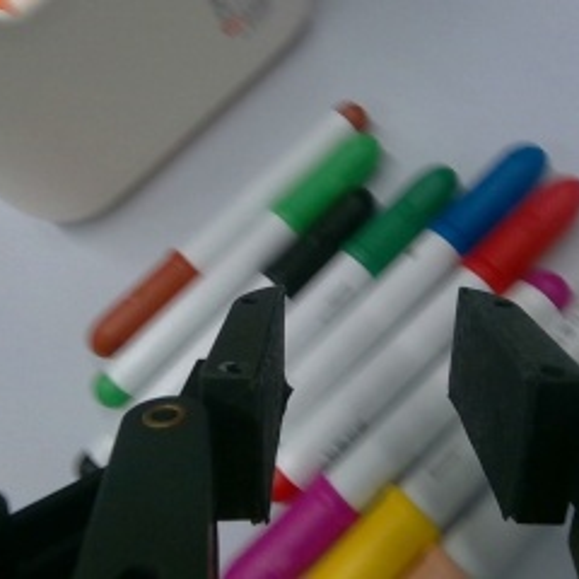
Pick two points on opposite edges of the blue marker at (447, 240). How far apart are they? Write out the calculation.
Physical size ~ 10.9 cm
Edge pixels: (295, 389), (541, 150)
Size in the image = sqrt((541 - 295)**2 + (389 - 150)**2) = 343 px
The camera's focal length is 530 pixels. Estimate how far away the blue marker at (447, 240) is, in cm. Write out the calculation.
Distance from the camera = focal length * physical size / size in the image = 530 * 10.9 / 343 = 16.8 cm
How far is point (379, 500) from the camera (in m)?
0.140
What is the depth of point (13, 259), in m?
0.230
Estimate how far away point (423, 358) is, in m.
0.154
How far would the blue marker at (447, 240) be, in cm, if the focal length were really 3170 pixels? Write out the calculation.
Distance from the camera = focal length * physical size / size in the image = 3170 * 10.9 / 343 = 100.7 cm
